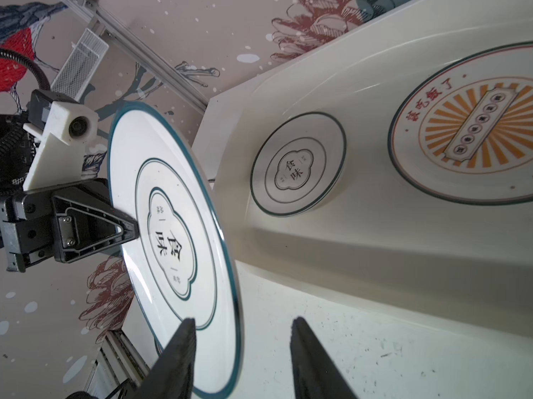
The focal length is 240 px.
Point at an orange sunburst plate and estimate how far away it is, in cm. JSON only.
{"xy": [490, 130], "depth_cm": 24.7}
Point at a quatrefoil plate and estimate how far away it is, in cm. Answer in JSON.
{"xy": [298, 163], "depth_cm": 40.4}
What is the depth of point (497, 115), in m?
0.247
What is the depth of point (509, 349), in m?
0.196
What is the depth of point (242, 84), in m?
0.698
